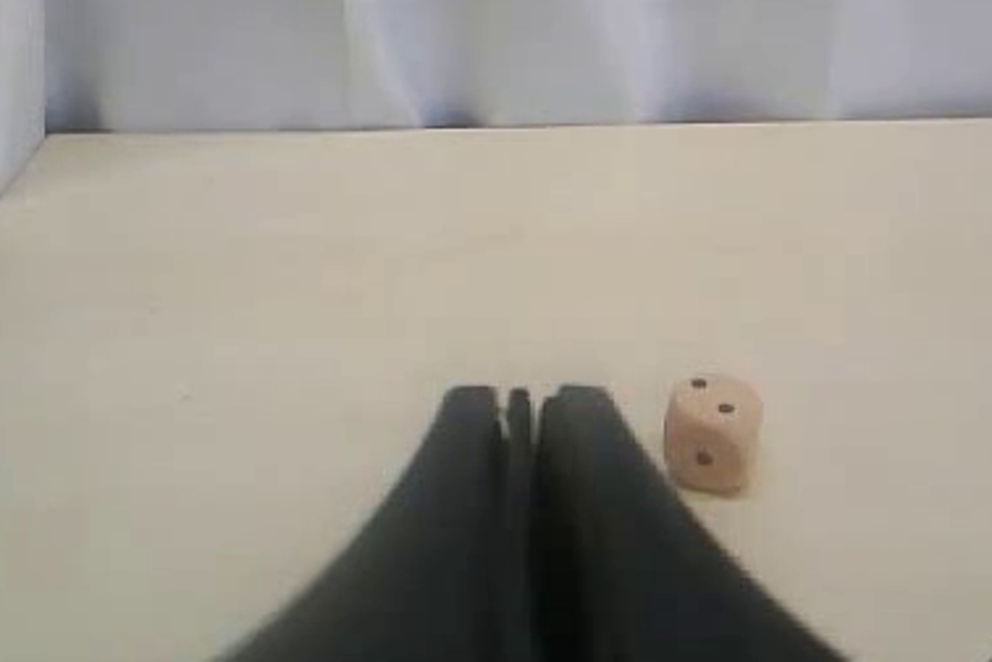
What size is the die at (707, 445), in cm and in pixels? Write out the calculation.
True size ≈ 3.8 cm
Edge pixels: (699, 489), (722, 376)
Size in the image = √((722 − 699)² + (489 − 376)²) = 115 px
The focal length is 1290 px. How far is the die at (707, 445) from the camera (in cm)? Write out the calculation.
Depth = focal length × true size ÷ size in the image = 1290 × 3.8 ÷ 115 = 42.6 cm
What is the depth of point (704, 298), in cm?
54.3
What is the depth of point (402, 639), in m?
0.072
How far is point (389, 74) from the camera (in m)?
0.678
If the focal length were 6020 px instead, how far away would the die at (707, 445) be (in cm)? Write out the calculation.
Depth = focal length × true size ÷ size in the image = 6020 × 3.8 ÷ 115 = 198.9 cm
